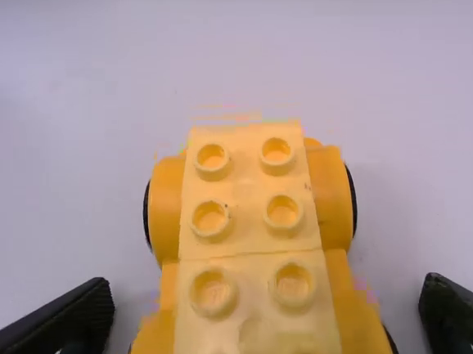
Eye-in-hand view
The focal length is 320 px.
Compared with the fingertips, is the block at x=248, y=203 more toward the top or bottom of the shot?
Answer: The block at x=248, y=203 is closer to the top edge than the fingertips.
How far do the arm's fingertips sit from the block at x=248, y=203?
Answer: Close to 0.035 metres.
